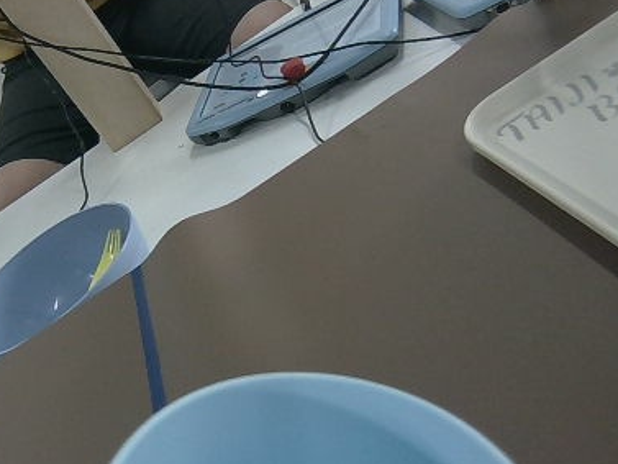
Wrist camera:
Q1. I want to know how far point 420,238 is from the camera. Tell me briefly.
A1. Point 420,238 lies at roughly 43.6 cm from the camera.

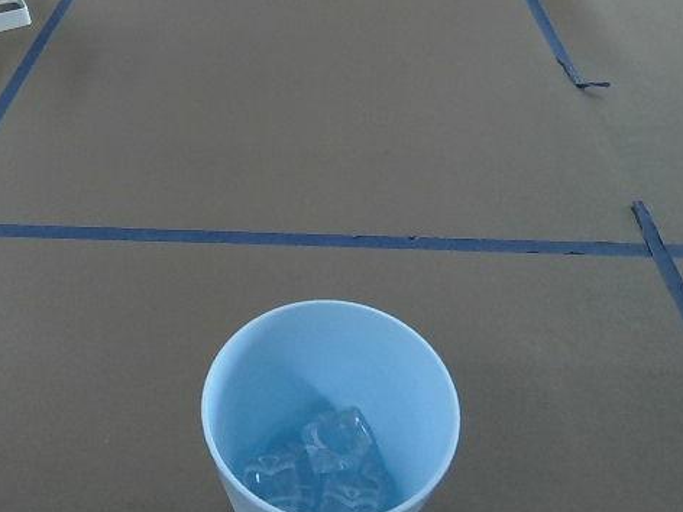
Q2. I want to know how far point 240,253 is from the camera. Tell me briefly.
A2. Point 240,253 lies at roughly 36.0 cm from the camera.

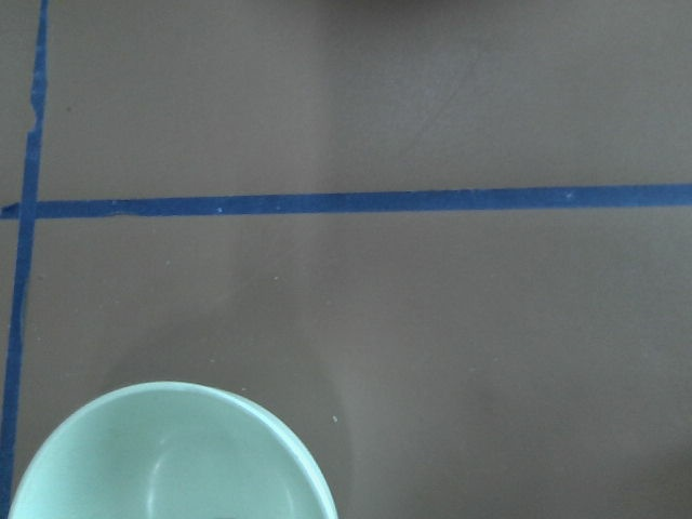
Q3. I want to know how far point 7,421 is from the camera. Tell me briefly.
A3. Point 7,421 lies at roughly 26.0 cm from the camera.

